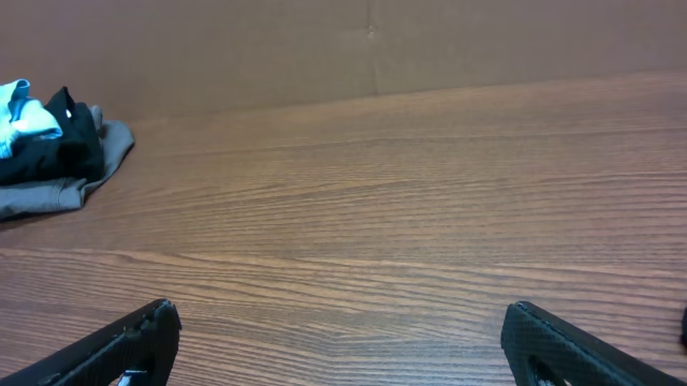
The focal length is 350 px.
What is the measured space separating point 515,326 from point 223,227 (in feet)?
1.164

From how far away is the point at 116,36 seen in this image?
24.94 inches

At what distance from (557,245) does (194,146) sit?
0.536 meters

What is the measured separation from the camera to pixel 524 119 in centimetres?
46.3

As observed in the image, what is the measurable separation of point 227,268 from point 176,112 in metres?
0.499

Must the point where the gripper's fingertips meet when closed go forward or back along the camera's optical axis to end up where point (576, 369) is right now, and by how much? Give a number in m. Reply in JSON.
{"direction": "back", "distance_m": 0.028}

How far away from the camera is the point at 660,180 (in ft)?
1.080

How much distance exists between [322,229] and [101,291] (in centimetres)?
23.4

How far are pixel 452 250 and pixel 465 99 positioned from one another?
0.318m

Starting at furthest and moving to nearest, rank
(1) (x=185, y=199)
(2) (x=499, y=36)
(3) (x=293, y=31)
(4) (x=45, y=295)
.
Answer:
1. (3) (x=293, y=31)
2. (2) (x=499, y=36)
3. (1) (x=185, y=199)
4. (4) (x=45, y=295)

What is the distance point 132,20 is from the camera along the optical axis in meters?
0.608

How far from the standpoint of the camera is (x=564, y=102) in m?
0.479

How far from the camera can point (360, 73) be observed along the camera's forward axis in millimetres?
594

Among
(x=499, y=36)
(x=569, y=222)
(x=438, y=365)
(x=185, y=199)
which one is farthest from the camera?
(x=499, y=36)

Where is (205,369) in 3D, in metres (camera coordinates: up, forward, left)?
(-0.135, 0.263, 0.102)

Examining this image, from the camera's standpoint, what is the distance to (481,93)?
0.545 meters

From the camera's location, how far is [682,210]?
298 millimetres

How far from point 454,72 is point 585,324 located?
43.2 centimetres

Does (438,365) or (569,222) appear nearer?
(438,365)

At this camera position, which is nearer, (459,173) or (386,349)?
(386,349)

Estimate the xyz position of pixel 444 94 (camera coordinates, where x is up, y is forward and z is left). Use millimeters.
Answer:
(157, 565, -170)

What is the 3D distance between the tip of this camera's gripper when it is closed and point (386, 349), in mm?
177

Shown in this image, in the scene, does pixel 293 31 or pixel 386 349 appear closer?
pixel 386 349

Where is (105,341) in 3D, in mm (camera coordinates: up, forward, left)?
(-30, 68, 46)

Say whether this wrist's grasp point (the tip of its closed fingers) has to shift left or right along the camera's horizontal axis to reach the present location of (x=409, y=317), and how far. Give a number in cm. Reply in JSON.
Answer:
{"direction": "right", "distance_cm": 5.3}

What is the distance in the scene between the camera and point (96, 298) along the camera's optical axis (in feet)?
1.130

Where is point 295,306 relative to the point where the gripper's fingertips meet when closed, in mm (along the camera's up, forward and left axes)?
(-62, 199, 37)
